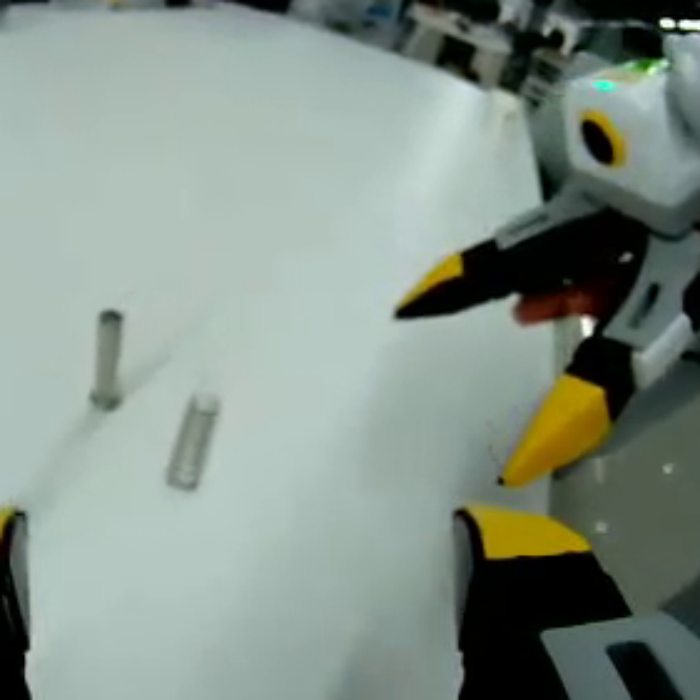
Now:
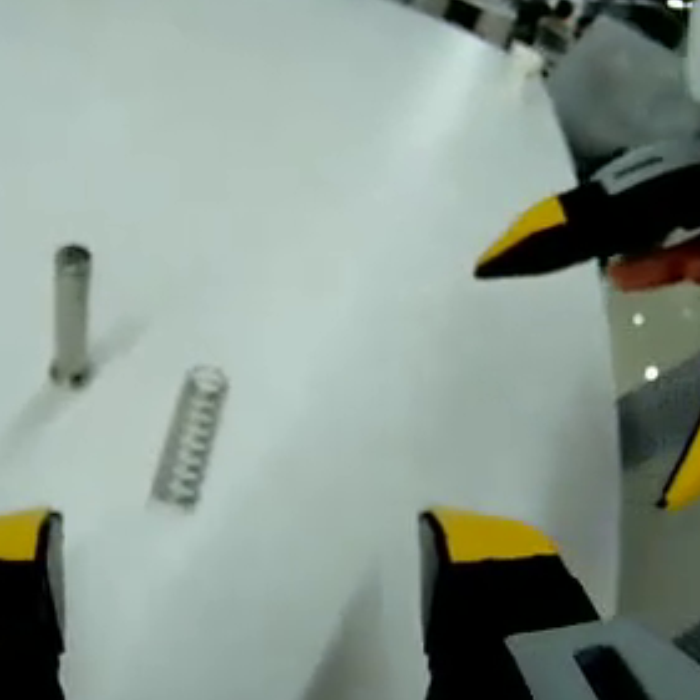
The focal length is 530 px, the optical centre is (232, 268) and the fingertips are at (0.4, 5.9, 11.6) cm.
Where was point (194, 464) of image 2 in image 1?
[196, 464]
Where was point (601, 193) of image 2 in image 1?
[495, 248]
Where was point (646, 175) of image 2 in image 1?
[533, 232]
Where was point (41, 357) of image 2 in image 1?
[82, 388]
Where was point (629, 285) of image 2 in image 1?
[527, 318]
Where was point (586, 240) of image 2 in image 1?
[484, 286]
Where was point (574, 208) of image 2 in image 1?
[470, 262]
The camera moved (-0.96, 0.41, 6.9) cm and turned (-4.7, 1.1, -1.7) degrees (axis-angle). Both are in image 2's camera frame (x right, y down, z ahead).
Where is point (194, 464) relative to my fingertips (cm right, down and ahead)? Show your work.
Same point in image 1: (196, 464)
Lens distortion: small
Without the rotation = (196, 464) rotated by (4.7, -1.1, 1.7) degrees = (182, 415)
Disparity in y = 415 - 464 = -49 px
Pixels from centre = 415 - 268 = 147 px
Depth = (focal length * move down - pixels from centre * move ahead) / disparity = (530 * 0.41 - 147 * 6.9) / (-49) = (217.3 - 1014.3) / (-49) = -797 / (-49) = 16.3 cm
Right of the camera ~ -1.2 cm
Down from the camera ~ 6.3 cm
Offset = (right, down, depth) - fingertips = (-1.2, 6.3, 16.3) - (0.4, 5.9, 11.6) = (-1.6, 0.4, 4.7) cm
Between the fingers? no
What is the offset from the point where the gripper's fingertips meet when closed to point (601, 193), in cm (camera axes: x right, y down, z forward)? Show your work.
Same point in image 1: (495, 248)
Lens distortion: too large to triangulate
Depth by eye ~ 18.0 cm
Right of the camera ~ 15.4 cm
Down from the camera ~ -3.1 cm
Offset = (right, down, depth) - fingertips = (15.4, -3.1, 18.0) - (0.4, 5.9, 11.6) = (15.0, -9.0, 6.4) cm
Between the fingers? no
